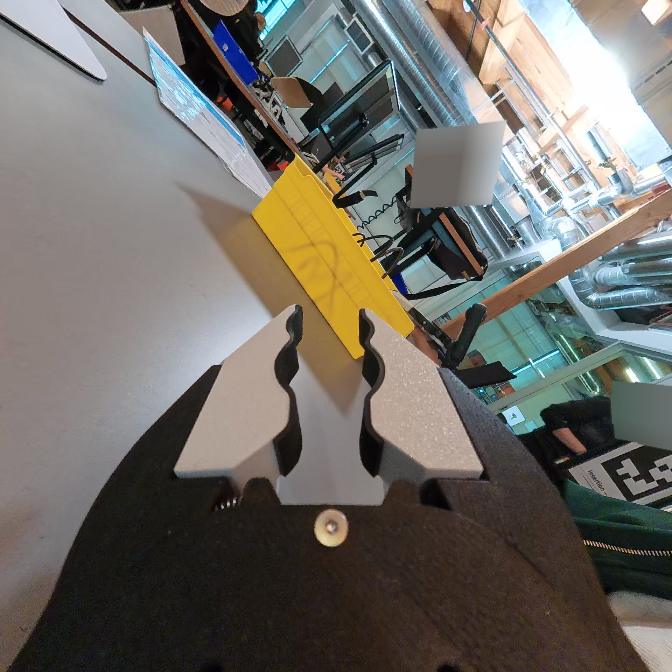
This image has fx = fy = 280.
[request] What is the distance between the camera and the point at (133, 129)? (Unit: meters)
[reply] It's about 0.269 m away.
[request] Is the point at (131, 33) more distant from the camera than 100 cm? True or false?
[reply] false
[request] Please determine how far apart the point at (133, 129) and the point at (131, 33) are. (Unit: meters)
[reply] Approximately 0.325 m.
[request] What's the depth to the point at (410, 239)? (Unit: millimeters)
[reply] I'd estimate 1694 mm.
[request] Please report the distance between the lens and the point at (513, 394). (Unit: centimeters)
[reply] 368.7 cm from the camera.
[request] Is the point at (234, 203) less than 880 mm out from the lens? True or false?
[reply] true
